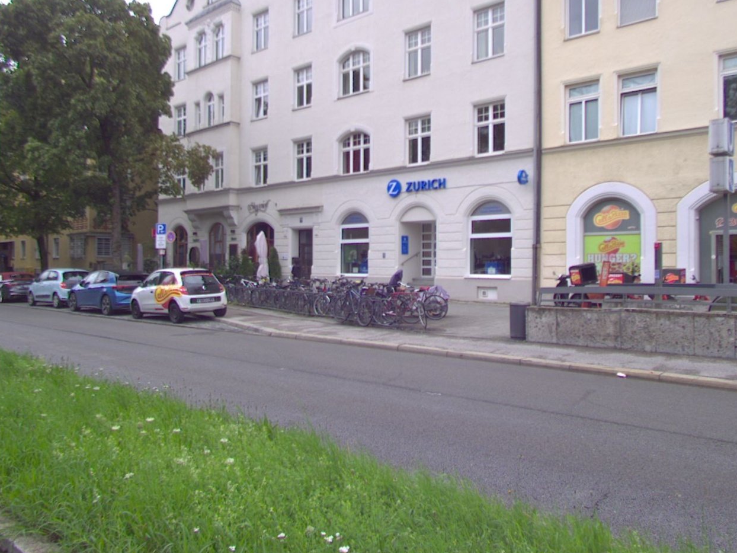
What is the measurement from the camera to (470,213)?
73.1ft

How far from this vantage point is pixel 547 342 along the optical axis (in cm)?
1133

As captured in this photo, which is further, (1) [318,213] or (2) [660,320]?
(1) [318,213]

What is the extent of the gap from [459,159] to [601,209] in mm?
5677

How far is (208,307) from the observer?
1762cm

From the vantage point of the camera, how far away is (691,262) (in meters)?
17.1

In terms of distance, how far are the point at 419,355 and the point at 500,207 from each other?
38.6 ft

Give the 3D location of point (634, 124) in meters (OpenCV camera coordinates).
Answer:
(8.48, -4.72, 18.57)

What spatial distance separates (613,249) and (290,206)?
1566 cm

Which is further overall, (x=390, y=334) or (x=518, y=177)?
(x=518, y=177)

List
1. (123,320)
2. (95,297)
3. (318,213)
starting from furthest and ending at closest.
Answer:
(318,213) > (95,297) > (123,320)

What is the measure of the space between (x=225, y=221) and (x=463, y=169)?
15.5 meters

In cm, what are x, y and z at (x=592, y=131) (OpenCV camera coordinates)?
(741, -466, 1928)

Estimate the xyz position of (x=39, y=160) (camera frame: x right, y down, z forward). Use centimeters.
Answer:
(-1345, -459, 2417)

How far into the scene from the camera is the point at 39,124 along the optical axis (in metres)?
24.9

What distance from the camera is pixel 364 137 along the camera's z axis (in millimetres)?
26534

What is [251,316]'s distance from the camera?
19.3 m

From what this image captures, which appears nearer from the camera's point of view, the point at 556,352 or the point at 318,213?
the point at 556,352

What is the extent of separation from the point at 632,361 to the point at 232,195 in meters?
25.5

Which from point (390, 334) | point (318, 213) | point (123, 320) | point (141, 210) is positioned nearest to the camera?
point (390, 334)

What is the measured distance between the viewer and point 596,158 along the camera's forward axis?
61.9 feet

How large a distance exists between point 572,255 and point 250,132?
61.2ft

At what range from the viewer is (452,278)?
22.7m
